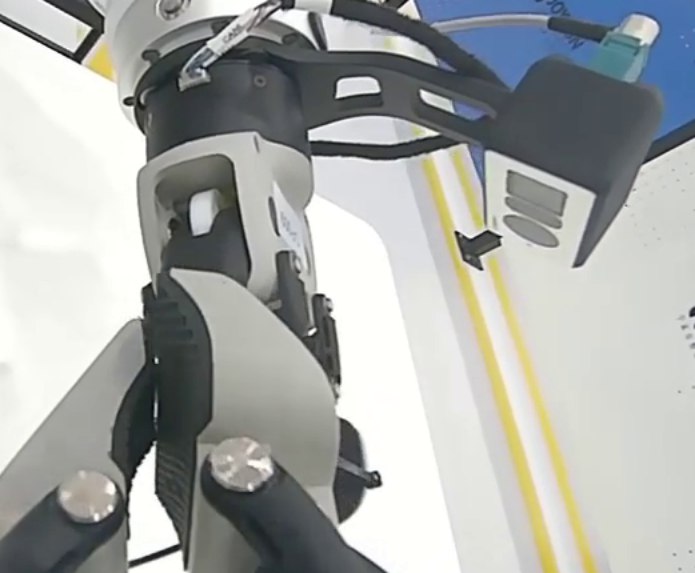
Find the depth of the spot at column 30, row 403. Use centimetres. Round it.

32cm

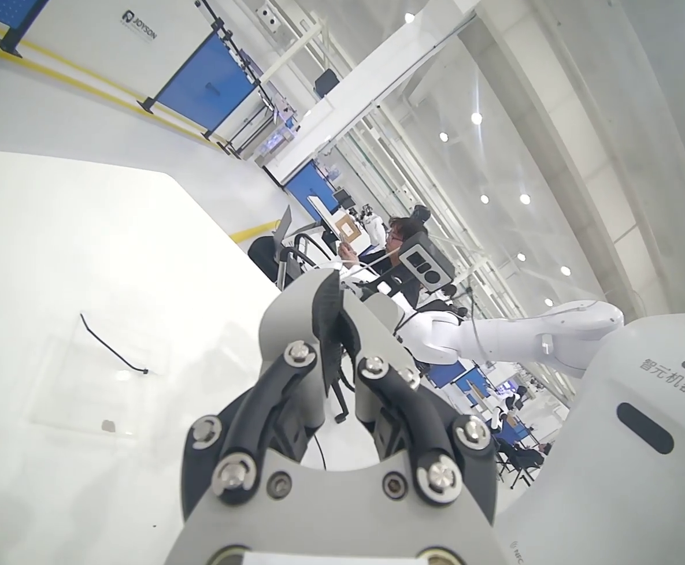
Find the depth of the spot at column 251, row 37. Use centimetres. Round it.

428cm

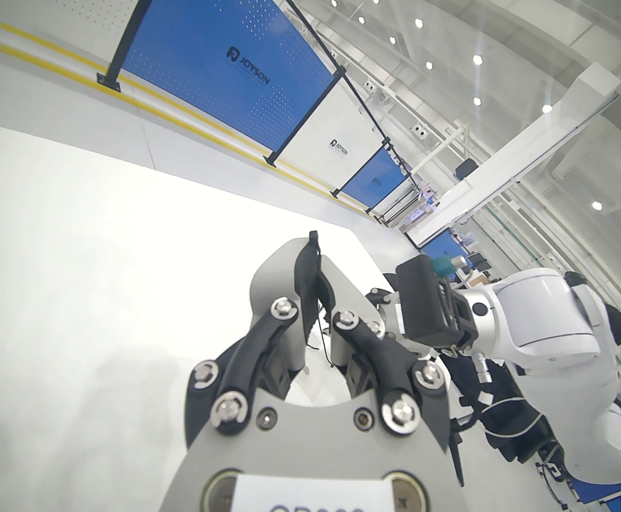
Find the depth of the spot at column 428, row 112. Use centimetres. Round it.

501cm

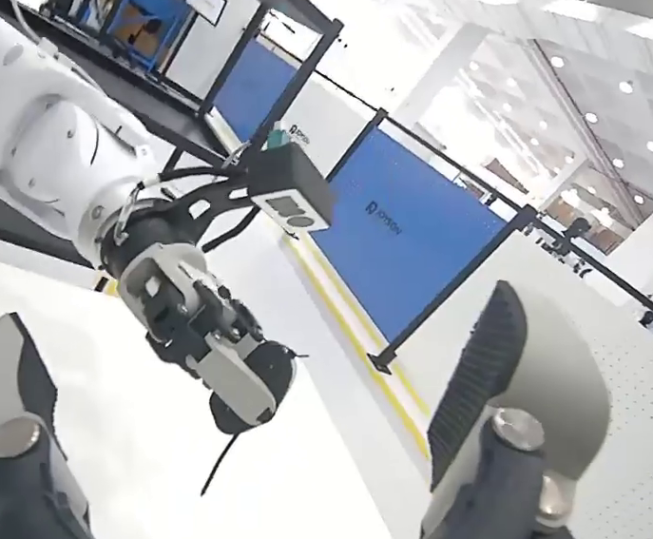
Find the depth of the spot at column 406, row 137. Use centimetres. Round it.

220cm

